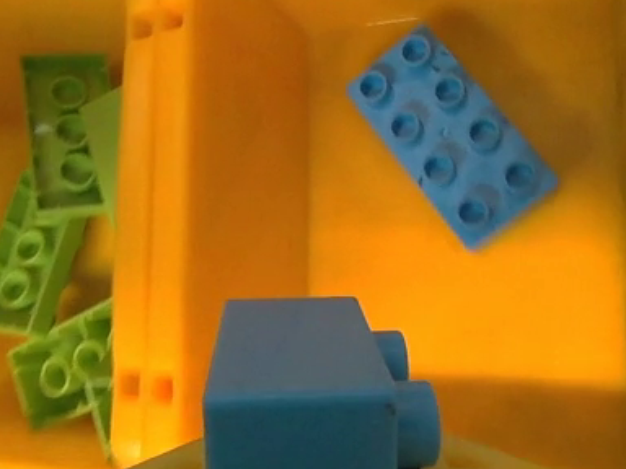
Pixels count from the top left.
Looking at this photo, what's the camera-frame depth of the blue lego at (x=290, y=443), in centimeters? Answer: The blue lego at (x=290, y=443) sits about 6.1 cm away.
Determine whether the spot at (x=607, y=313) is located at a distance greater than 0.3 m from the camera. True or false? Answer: False.
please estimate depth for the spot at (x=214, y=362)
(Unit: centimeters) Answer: That's 6.9 cm.
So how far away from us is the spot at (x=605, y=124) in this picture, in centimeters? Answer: 18.8 cm.
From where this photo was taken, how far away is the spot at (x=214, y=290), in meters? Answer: About 0.159 m from the camera.
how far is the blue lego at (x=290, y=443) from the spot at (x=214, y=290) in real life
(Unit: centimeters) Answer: It comes to 10.1 cm.
